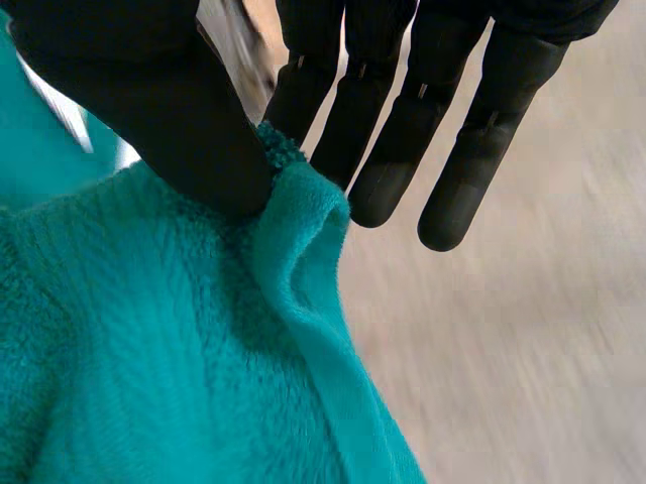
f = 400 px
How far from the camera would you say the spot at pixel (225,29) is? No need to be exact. 49 cm
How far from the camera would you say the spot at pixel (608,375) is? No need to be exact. 51 cm
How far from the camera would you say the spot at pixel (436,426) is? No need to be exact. 55 cm
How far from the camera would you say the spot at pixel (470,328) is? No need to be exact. 58 cm
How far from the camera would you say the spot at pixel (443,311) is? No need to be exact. 61 cm
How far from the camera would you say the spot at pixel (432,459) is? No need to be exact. 54 cm
